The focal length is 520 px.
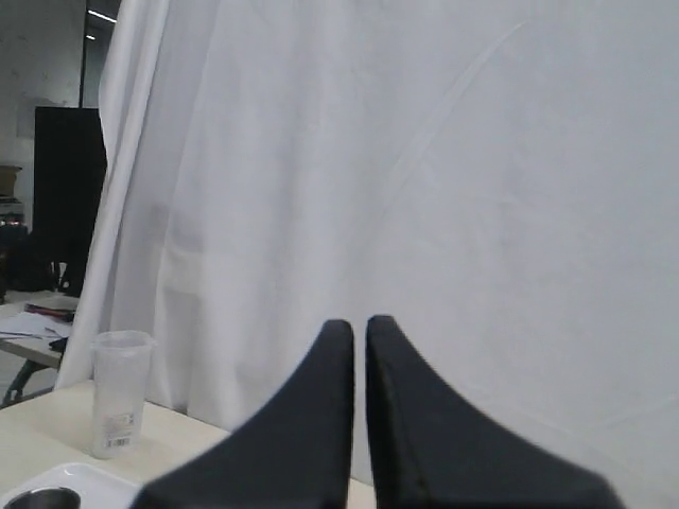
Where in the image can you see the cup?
[41, 498]

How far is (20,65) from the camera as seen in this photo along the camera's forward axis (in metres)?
4.486

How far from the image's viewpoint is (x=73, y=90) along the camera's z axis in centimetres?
481.0

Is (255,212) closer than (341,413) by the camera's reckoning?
No

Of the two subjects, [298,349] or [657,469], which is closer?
[657,469]

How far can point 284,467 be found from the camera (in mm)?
60

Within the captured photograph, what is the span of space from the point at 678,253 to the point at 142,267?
0.823 m

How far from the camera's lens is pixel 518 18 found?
0.726 m

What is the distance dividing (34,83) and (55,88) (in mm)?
172

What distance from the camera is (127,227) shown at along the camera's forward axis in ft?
3.111

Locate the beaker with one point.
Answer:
(115,393)

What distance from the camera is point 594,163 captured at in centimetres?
68.7

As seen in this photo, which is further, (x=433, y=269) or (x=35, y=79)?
(x=35, y=79)

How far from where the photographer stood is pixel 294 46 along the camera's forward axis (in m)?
0.847

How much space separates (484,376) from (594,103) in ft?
1.304

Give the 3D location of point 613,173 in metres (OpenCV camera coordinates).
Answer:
(0.354, -0.077, 0.678)

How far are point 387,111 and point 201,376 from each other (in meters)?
0.542

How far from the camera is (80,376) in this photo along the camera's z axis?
0.991 metres

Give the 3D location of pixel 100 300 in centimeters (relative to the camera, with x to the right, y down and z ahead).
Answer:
(-43.8, 12.4, 96.9)
